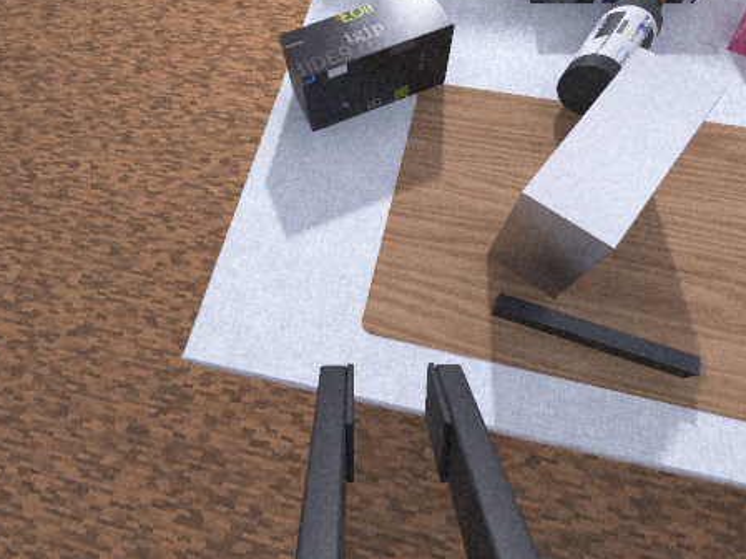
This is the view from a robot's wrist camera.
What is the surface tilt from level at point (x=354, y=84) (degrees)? 90
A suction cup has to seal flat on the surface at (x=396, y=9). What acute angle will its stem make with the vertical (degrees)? 0
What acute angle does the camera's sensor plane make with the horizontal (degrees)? 21
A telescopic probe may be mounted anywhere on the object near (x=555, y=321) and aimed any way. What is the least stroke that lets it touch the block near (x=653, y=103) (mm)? 15
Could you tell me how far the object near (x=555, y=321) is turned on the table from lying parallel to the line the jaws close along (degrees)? 21
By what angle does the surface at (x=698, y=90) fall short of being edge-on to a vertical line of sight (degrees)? 90
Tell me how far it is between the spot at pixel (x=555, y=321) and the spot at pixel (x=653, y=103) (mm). 154
